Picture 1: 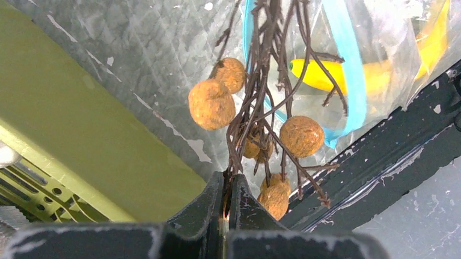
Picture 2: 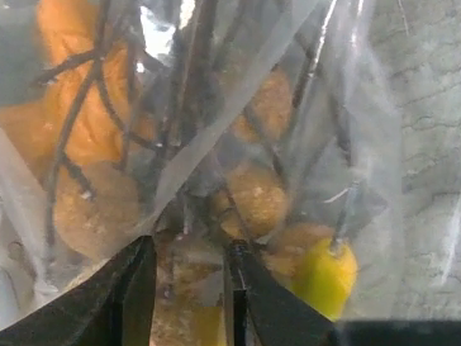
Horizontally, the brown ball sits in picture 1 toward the right.
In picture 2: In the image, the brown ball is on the left.
